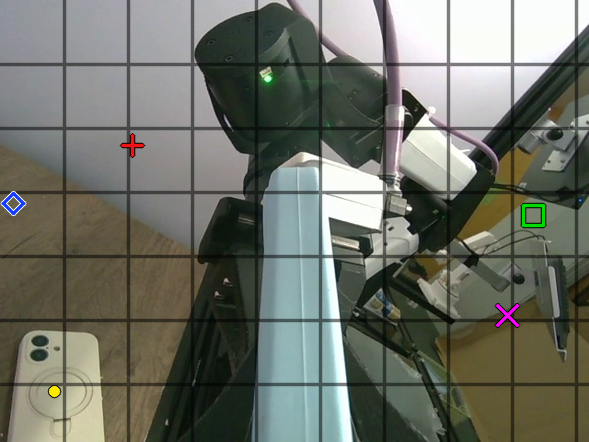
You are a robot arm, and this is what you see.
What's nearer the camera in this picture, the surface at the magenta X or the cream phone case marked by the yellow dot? cream phone case marked by the yellow dot
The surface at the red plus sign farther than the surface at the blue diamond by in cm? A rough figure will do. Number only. 16
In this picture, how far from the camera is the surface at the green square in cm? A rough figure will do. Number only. 303
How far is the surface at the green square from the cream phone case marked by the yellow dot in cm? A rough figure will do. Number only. 349
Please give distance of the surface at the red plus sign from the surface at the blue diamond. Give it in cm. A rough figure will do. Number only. 22
